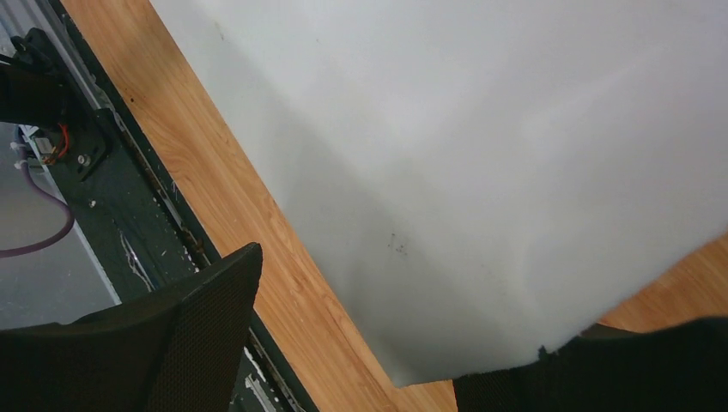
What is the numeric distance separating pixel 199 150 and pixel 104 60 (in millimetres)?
179

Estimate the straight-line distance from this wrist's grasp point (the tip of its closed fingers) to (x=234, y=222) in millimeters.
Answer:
252

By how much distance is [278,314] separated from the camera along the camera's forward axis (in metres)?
0.356

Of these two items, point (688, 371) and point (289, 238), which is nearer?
point (688, 371)

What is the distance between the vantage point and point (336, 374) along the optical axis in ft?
1.105

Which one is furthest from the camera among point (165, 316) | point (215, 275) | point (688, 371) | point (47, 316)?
point (47, 316)

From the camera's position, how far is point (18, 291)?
498 millimetres

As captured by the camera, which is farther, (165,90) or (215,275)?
(165,90)

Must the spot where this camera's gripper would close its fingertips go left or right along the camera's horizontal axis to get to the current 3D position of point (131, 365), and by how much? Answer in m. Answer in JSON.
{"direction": "left", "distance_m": 0.034}

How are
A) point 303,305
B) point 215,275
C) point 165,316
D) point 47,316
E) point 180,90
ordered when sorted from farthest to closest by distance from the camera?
point 47,316 → point 180,90 → point 303,305 → point 215,275 → point 165,316

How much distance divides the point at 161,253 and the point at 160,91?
0.177m

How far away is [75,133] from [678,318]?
609 millimetres

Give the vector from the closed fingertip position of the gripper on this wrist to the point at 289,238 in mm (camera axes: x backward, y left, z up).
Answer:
(-199, 61, -13)

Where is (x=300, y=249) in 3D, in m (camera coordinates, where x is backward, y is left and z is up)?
(-0.344, 0.056, -0.042)

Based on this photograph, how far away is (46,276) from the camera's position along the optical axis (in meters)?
0.475

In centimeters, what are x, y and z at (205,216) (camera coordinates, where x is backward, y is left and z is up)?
(-38.3, 16.1, -1.3)

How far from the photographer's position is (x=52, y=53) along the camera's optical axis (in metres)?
0.450

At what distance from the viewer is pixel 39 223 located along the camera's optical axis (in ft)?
1.559

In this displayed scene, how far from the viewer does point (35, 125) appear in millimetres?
428

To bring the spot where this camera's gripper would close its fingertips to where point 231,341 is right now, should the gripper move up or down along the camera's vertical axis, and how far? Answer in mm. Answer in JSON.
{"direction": "down", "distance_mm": 22}

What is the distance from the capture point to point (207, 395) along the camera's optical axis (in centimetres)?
9.6

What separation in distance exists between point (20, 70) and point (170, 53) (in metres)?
0.169

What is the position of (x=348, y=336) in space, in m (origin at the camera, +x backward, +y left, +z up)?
(-0.331, 0.011, -0.119)

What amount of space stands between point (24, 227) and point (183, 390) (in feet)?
1.885

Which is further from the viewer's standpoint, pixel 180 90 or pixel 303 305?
pixel 180 90

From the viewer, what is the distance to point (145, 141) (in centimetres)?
41.3

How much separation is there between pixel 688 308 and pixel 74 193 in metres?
0.610
